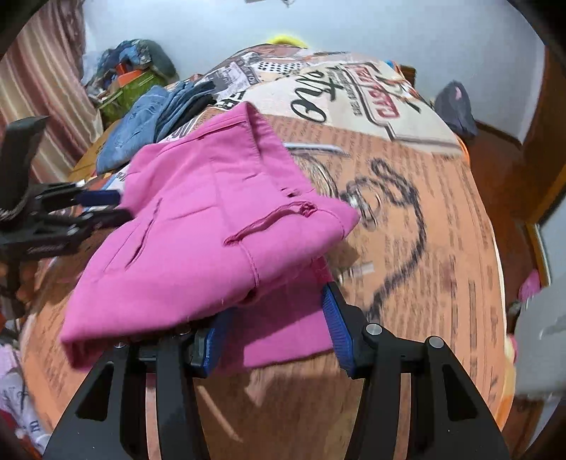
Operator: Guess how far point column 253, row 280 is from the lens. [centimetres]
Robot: Around 9.1 cm.
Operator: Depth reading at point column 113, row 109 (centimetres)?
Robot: Around 111.8 cm.
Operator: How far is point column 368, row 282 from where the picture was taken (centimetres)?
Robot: Around 14.2 cm.
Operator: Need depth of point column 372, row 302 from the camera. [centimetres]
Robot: Around 13.2 cm.
